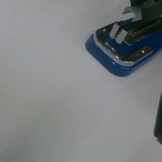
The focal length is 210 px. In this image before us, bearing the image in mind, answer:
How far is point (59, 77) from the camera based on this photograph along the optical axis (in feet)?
0.64

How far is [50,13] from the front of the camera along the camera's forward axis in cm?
25.2

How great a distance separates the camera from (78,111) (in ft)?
0.59

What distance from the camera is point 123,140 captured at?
0.17m

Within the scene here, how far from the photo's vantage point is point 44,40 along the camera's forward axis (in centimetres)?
22.1

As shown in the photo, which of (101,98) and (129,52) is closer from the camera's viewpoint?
(101,98)

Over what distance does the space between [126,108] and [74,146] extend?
0.06m

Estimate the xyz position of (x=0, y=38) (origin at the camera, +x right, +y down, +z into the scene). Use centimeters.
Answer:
(-8.4, -4.5, 20.4)

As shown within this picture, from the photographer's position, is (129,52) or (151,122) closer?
(151,122)

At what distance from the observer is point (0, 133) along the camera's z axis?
14.6 cm

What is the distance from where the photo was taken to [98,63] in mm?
221

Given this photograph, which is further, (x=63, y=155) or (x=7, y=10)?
(x=7, y=10)

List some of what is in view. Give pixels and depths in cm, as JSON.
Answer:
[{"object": "stapler", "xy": [126, 56], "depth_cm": 21.5}]

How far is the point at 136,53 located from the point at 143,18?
36 millimetres

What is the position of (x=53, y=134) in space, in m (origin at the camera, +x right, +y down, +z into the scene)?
(-0.022, 0.042, 0.160)

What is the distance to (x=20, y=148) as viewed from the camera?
145 mm

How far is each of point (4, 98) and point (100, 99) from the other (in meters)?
0.09

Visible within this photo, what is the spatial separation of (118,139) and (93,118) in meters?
0.03
